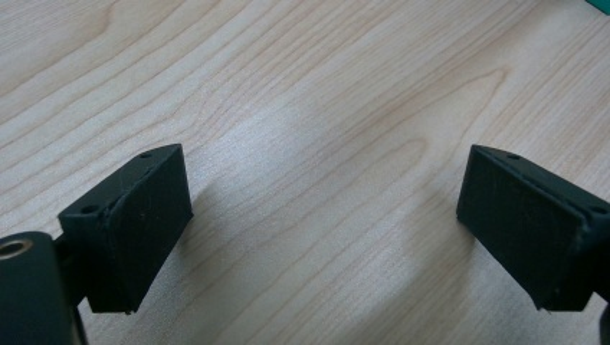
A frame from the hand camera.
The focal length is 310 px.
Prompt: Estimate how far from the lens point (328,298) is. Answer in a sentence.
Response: Point (328,298) has a depth from the camera of 0.089 meters.

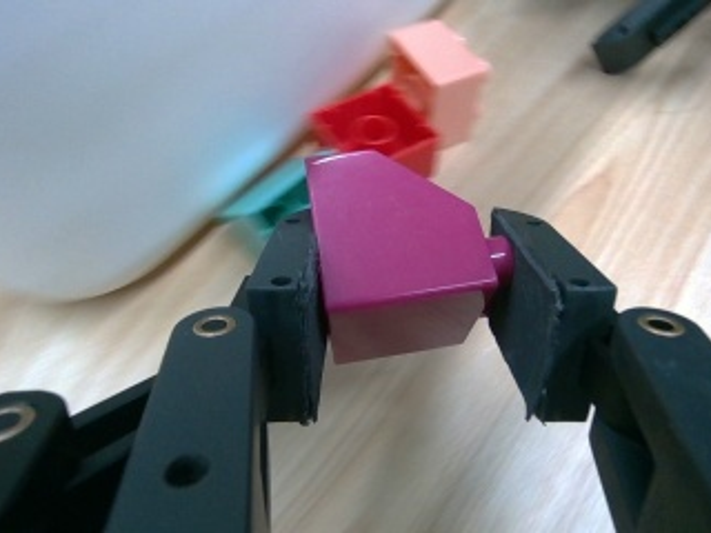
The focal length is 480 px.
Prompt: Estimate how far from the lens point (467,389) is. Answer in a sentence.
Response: Point (467,389) has a depth from the camera of 0.134 meters.

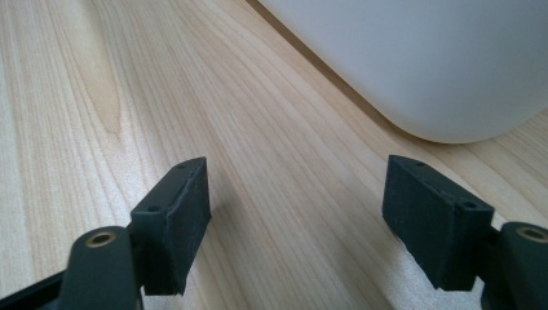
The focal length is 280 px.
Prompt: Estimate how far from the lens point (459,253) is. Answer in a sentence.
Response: Point (459,253) has a depth from the camera of 0.064 meters.

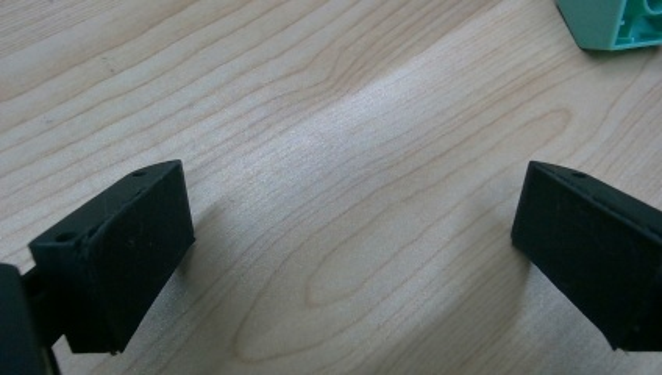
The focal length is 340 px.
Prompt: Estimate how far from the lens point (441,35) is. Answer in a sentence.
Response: Point (441,35) has a depth from the camera of 0.124 meters.

